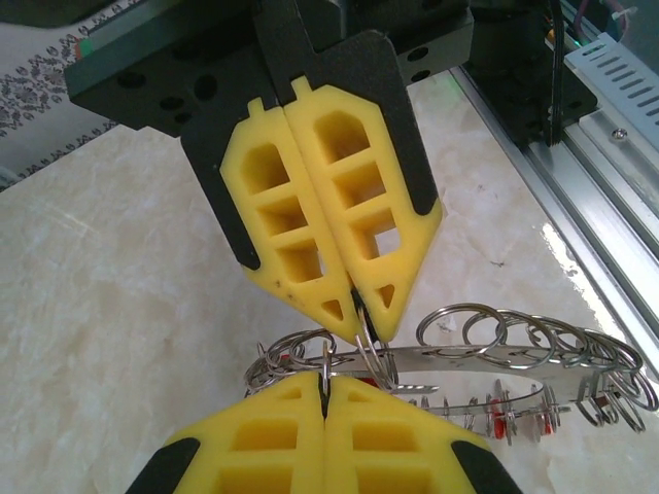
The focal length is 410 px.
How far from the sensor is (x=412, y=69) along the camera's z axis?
0.131 m

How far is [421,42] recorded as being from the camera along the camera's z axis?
118mm

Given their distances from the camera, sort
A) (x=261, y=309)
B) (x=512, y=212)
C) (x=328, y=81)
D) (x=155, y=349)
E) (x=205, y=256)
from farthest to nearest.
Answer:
(x=205, y=256), (x=155, y=349), (x=261, y=309), (x=512, y=212), (x=328, y=81)

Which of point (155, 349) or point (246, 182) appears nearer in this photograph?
point (246, 182)

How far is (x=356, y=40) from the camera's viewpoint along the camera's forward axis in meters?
0.081

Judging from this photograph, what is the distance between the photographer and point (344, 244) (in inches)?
3.70

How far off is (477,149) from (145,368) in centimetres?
37.6

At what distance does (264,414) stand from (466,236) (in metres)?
0.290

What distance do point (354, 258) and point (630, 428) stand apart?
0.823 feet

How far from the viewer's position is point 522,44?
343mm

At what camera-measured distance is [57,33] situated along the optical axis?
1.848 ft

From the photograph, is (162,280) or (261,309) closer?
(261,309)

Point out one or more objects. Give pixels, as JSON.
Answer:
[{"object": "keyring", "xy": [470, 361]}]

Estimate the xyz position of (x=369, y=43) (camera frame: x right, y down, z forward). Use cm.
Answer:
(0.9, -4.1, 8.1)

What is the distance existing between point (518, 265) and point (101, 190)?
52.8 centimetres

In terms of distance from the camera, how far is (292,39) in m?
0.083

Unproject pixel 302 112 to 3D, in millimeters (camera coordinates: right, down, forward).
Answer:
(-4, -29, 87)

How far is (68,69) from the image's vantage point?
3.83 inches
